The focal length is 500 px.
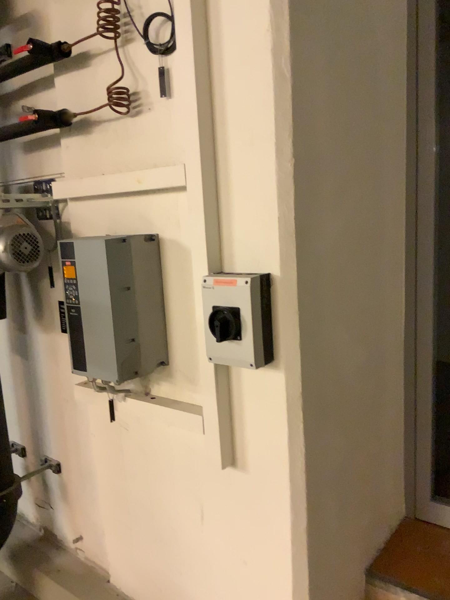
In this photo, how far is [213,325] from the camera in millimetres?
1309

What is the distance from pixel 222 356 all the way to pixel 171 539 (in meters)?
0.80

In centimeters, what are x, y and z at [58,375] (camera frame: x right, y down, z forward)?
(-69, 34, 206)

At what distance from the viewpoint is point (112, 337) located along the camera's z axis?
143 centimetres

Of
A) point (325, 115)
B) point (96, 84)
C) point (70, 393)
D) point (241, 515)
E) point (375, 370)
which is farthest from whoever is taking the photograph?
point (70, 393)

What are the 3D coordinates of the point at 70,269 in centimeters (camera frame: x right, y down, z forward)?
(-60, -9, 195)

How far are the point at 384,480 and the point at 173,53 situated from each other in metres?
1.61

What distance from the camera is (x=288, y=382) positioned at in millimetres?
1297

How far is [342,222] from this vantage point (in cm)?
145

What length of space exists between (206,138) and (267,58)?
0.24 m

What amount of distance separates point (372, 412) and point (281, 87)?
3.64 ft

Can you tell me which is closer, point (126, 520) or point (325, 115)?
point (325, 115)

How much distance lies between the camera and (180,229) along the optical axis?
1429 mm

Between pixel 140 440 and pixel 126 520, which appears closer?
pixel 140 440

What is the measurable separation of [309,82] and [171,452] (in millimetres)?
1180

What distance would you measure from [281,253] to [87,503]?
147 cm

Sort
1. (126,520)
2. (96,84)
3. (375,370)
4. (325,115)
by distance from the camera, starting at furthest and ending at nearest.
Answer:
1. (126,520)
2. (375,370)
3. (96,84)
4. (325,115)

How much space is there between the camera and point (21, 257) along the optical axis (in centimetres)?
159

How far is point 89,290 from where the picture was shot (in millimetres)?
1430

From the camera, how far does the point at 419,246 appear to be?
6.06 feet

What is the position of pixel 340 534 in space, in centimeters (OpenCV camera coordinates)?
(36, 75, 156)

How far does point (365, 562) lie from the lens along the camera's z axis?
5.72 ft

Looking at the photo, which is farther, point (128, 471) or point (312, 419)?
point (128, 471)
